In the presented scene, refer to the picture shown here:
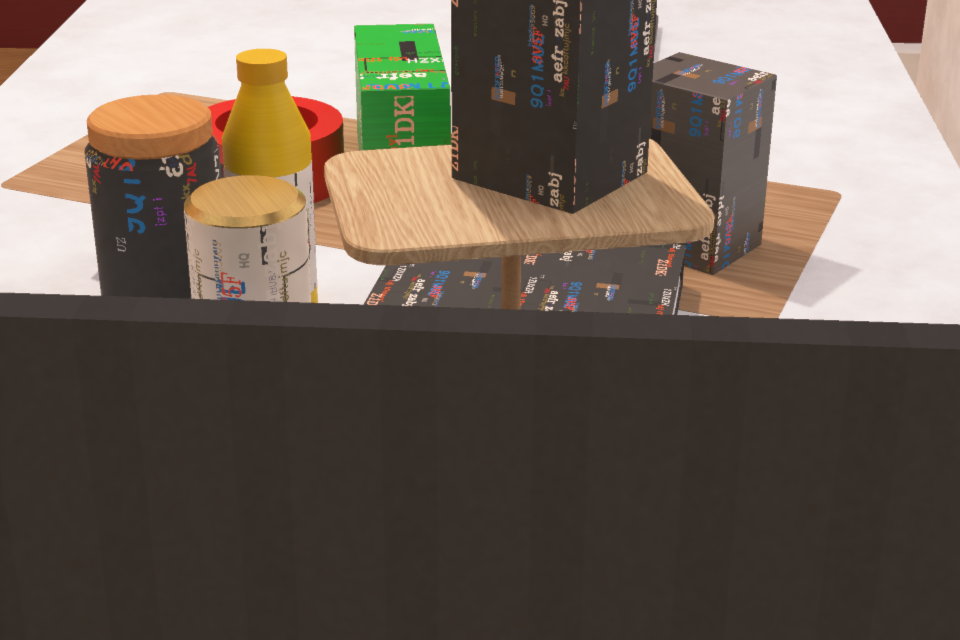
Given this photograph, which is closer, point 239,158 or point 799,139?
point 239,158

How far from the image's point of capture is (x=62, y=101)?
1.36m

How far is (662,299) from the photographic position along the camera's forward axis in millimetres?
964

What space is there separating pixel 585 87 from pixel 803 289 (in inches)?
14.27

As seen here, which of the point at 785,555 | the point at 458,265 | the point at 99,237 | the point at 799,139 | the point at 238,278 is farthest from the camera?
the point at 799,139

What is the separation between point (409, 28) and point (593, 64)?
1.752ft

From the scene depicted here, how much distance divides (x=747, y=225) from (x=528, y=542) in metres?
0.50

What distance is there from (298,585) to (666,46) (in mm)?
968

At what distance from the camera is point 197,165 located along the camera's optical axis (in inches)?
35.57

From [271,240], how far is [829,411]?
36.0 centimetres

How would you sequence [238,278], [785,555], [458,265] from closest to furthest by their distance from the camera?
[785,555], [238,278], [458,265]

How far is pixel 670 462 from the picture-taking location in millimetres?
607

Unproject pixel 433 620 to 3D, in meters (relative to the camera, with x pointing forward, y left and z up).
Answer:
(0.649, 0.019, -0.122)

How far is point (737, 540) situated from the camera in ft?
2.04

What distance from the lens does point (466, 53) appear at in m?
0.76

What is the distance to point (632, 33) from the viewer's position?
754 mm

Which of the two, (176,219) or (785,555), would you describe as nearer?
(785,555)

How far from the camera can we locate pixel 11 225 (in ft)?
3.71

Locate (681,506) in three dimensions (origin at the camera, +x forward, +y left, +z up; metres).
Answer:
(0.616, -0.078, -0.072)

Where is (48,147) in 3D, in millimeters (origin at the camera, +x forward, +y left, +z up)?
(1266, 342, 137)

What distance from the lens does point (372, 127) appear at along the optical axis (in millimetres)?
1129

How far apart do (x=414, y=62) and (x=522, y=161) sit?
42.7 cm
